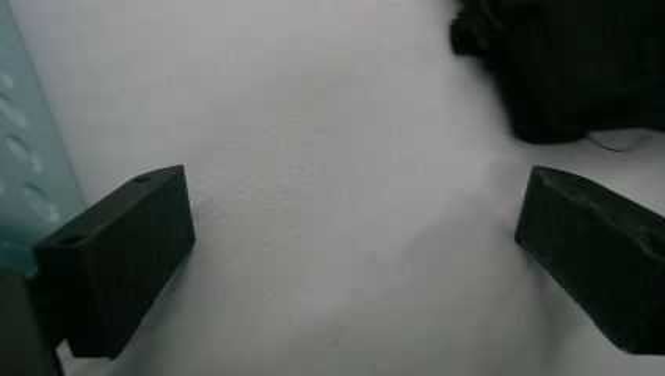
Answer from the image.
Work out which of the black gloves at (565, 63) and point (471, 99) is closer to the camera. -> The black gloves at (565, 63)
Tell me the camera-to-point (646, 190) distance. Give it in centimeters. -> 10.5 cm
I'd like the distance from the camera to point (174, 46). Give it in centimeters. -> 12.6 cm
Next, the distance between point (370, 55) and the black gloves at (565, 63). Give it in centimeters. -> 6.2 cm
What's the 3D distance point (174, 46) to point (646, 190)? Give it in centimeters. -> 16.7 cm
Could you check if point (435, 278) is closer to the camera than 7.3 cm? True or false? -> False
